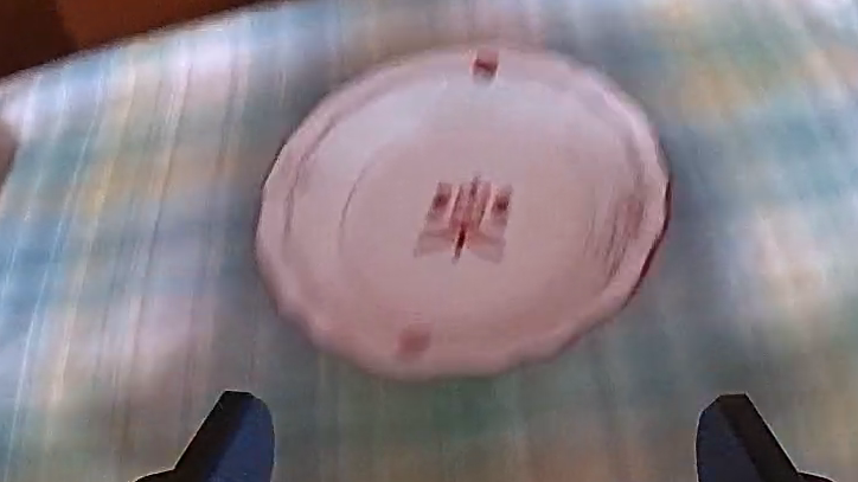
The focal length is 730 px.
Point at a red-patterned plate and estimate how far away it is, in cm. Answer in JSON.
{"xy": [465, 210], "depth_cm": 33.1}
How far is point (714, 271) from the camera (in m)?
0.305
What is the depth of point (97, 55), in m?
0.438
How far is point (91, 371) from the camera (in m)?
0.306
